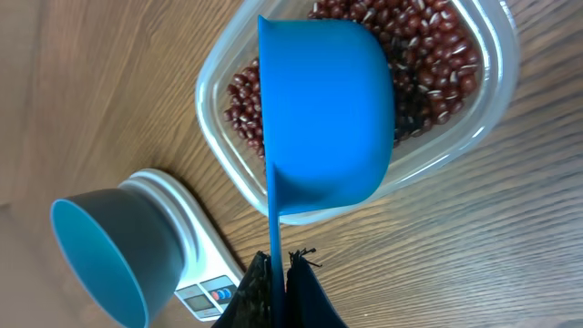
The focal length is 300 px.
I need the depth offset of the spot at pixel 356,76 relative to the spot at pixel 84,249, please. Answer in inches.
-10.7
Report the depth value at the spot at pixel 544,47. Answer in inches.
5.8
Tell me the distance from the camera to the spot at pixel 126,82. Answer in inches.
13.5
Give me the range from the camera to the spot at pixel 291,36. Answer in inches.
4.0
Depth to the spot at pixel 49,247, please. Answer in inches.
30.9
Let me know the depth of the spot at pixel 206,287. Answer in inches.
14.6
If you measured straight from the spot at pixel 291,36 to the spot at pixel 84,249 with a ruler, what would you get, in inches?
15.8
